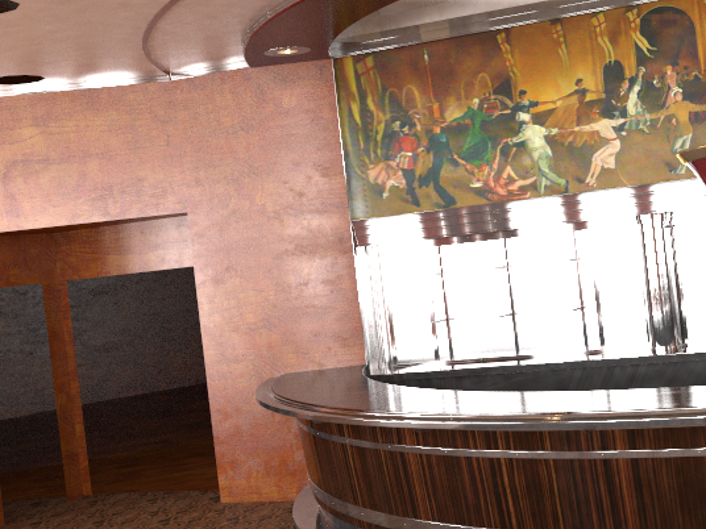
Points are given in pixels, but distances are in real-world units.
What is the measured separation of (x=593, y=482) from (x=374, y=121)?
4354 millimetres

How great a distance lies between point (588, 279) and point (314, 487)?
8.67 ft

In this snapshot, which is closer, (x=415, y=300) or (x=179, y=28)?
(x=179, y=28)

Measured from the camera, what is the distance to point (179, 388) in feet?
68.1

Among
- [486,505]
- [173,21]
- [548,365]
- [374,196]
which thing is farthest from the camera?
[374,196]

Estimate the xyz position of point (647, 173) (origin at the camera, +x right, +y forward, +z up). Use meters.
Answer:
(2.18, 8.50, 0.68)

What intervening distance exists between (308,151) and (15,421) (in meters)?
10.9

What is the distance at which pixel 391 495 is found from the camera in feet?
22.8

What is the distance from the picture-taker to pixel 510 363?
29.1 feet

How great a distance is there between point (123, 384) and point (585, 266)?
13.1 metres

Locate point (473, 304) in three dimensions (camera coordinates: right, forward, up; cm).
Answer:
(97, 937, -32)

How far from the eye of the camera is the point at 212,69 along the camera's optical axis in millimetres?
9709

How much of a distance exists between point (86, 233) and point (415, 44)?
3.69m

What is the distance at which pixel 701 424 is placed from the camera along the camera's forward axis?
5.54 meters

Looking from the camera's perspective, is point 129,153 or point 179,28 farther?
point 129,153

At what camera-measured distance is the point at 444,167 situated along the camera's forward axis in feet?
30.2

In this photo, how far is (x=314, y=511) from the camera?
8651mm

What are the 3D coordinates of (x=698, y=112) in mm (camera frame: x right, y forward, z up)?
(2512, 8317, 1108)

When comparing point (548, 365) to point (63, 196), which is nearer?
point (548, 365)

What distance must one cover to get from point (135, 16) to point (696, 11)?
3934 mm

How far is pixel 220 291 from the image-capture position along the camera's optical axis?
9.81 meters

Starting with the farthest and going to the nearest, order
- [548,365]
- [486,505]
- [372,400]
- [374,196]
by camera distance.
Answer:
[374,196] → [548,365] → [372,400] → [486,505]

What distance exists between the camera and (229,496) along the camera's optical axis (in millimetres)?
9884
